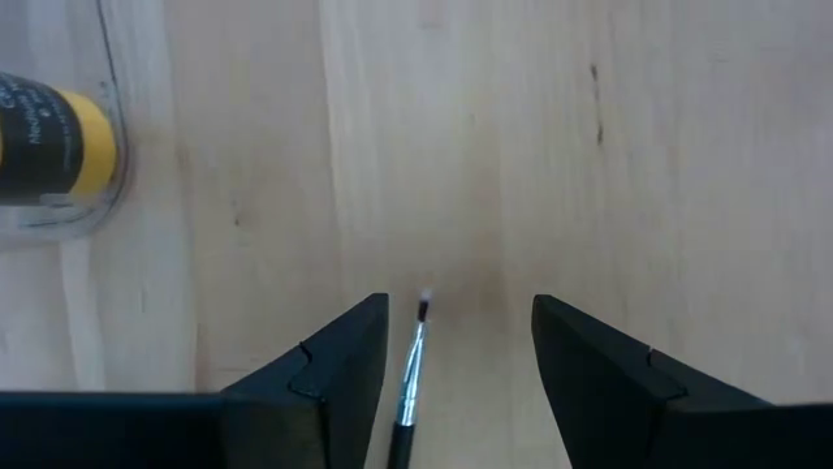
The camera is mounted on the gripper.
Q: Answer right or left: which side of the yellow-banded bottle at pixel (x=54, y=141) is the gripper on in the image?
A: Right.
Q: I'm trying to figure out the layout here. Is the thin paintbrush at pixel (x=413, y=371) on the left or the right of the yellow-banded bottle at pixel (x=54, y=141) in the photo?
A: Right.
Q: Up or down in the image: which way must the thin paintbrush at pixel (x=413, y=371) move to reach the yellow-banded bottle at pixel (x=54, y=141)?
A: Up.
